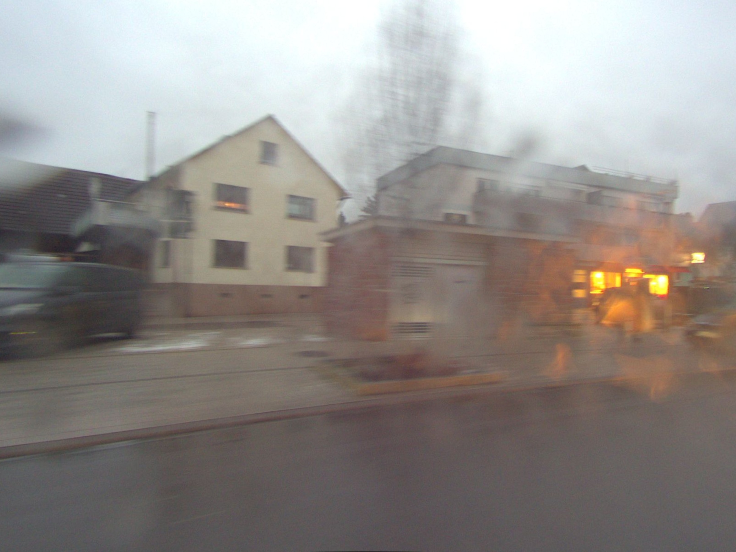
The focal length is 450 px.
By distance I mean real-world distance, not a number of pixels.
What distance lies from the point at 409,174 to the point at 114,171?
36.9 metres

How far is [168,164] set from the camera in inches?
844

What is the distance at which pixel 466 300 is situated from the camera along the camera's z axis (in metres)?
12.6

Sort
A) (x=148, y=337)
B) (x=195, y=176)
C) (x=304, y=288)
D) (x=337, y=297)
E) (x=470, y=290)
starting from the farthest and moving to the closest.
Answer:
1. (x=304, y=288)
2. (x=195, y=176)
3. (x=337, y=297)
4. (x=470, y=290)
5. (x=148, y=337)

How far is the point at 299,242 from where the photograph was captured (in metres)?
25.1

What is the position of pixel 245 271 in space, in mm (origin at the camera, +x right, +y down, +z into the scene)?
(-6207, -240, 23024)

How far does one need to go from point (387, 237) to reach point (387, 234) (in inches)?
2.8

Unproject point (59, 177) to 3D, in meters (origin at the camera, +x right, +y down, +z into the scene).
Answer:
(-22.87, -6.98, 33.73)

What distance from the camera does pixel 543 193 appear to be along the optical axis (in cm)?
3354

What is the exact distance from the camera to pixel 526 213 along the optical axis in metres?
32.9

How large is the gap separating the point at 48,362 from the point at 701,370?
13930mm

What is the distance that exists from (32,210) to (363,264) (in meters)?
29.7

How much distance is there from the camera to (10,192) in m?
30.6

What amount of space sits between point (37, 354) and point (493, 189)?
27048 mm

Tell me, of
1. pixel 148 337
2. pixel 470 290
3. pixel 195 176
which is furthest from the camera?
pixel 195 176

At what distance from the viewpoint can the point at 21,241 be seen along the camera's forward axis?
29973 millimetres

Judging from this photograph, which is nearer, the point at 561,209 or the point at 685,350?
the point at 685,350

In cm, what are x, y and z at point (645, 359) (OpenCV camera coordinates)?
(567, 164, 920)

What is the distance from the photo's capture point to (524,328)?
12648mm

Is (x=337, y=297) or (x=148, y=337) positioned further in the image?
(x=337, y=297)

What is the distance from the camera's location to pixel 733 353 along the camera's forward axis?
10.4 m

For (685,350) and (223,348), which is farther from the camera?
(685,350)

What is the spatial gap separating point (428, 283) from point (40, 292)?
8602 millimetres
